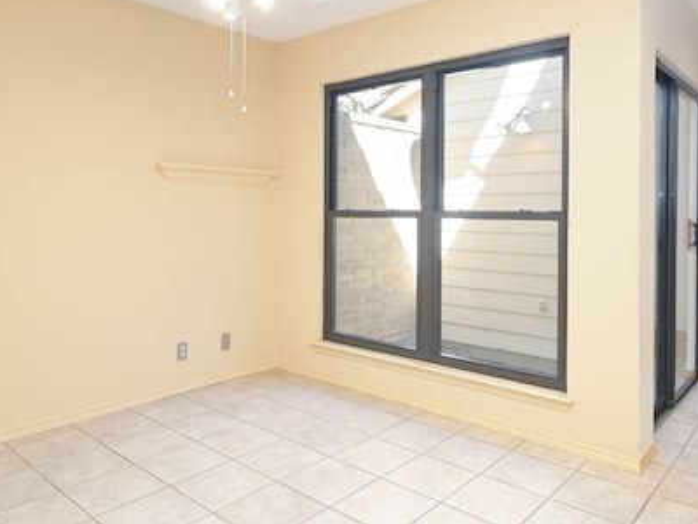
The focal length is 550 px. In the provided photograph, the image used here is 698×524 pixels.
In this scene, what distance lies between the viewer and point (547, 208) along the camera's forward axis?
142 inches

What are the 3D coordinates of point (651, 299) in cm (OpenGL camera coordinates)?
(160, -19, -281)

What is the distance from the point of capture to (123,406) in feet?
12.2

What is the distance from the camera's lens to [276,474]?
2.80m

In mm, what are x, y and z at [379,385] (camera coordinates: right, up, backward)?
(224, -840, -3904)

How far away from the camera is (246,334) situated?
4411 mm

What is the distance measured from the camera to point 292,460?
2.95m

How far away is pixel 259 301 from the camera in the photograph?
447cm

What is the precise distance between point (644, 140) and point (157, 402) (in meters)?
3.38

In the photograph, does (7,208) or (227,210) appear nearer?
(7,208)

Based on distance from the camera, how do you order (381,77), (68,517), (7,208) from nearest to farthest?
(68,517)
(7,208)
(381,77)

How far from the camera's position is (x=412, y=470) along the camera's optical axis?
281cm

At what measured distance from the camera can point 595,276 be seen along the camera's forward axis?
2768 mm

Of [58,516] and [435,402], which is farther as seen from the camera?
[435,402]

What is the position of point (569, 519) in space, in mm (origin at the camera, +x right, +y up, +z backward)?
(923, -1058, -2333)

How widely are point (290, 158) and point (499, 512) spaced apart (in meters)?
2.96

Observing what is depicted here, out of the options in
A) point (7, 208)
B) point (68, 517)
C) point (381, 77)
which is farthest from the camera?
point (381, 77)

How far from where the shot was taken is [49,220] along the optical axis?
3311mm

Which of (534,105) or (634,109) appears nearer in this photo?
(634,109)

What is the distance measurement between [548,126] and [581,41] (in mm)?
955

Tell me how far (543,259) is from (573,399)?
1149 millimetres

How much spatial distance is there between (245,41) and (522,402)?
3158 mm

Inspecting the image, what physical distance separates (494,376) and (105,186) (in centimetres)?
267
